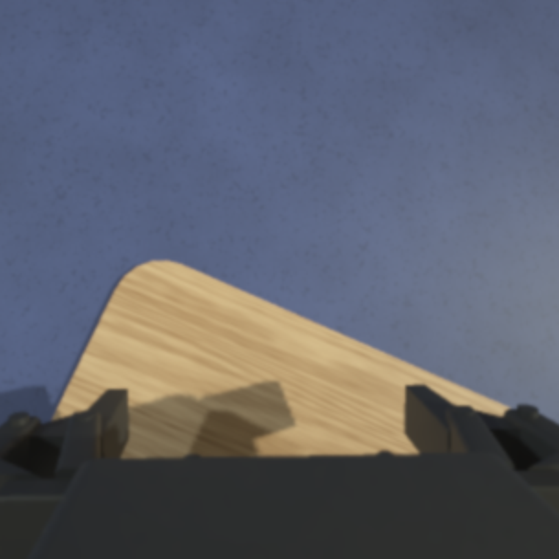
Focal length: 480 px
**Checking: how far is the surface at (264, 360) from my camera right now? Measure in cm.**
It's about 16.5 centimeters away.

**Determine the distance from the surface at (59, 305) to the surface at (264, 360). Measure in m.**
The distance is about 0.070 meters.

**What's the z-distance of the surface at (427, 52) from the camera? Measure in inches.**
I'd estimate 7.7 inches.

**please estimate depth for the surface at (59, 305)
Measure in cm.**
15.4 centimeters, roughly.

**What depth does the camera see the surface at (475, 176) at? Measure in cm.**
About 19.2 centimeters.

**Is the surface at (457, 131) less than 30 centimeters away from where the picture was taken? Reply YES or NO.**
YES

